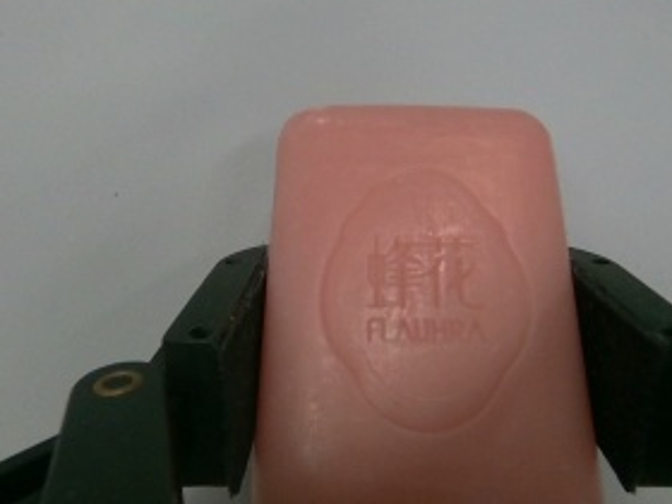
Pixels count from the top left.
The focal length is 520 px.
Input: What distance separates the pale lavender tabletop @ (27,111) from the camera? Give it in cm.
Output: Approx. 13 cm
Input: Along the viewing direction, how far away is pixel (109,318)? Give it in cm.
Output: Approx. 11 cm
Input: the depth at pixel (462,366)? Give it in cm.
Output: Approx. 7 cm
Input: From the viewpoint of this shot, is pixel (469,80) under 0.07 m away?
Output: No
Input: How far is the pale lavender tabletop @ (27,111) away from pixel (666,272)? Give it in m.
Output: Approx. 0.16 m
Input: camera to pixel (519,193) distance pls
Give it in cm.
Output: Approx. 8 cm
